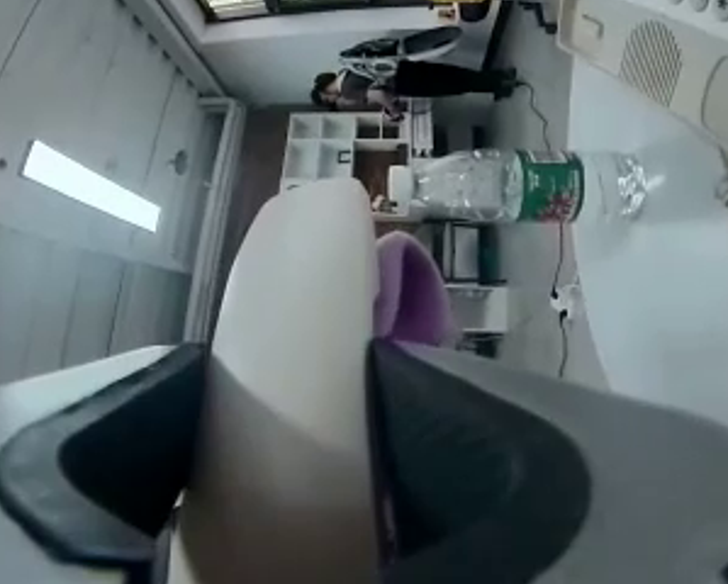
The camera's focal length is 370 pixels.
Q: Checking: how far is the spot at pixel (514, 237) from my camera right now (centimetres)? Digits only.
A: 271.4
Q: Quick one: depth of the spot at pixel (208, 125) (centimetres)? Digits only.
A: 353.8
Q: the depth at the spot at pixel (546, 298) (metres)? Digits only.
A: 2.141
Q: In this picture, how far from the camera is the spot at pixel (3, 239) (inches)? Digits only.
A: 57.6
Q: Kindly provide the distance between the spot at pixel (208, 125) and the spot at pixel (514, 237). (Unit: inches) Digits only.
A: 130.7
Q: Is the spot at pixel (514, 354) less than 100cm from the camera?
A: Nope.
